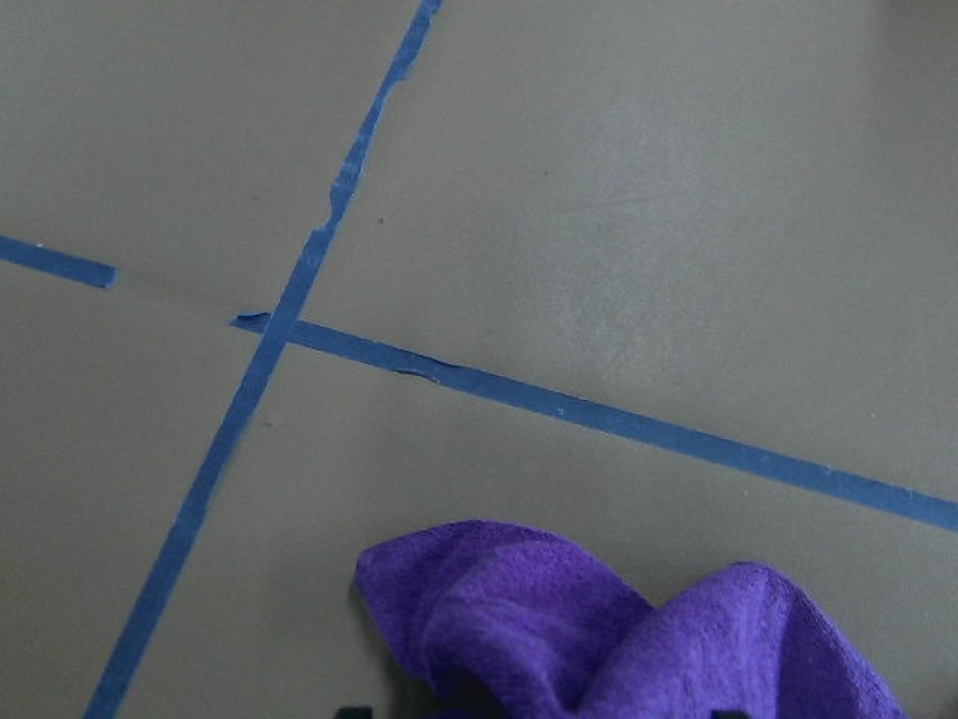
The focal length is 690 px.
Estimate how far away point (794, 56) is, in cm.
32.3
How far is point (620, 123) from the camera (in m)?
0.308
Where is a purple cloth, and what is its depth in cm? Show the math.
Position in the image: (500, 607)
Endpoints: (374, 620), (828, 620)
Span in pixels = 828 - 374 = 454 px
Real span ≈ 14.5 cm
Depth = focal length × real span / span in pixels = 690 × 14.5 / 454 = 22.0 cm
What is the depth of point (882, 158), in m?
0.301
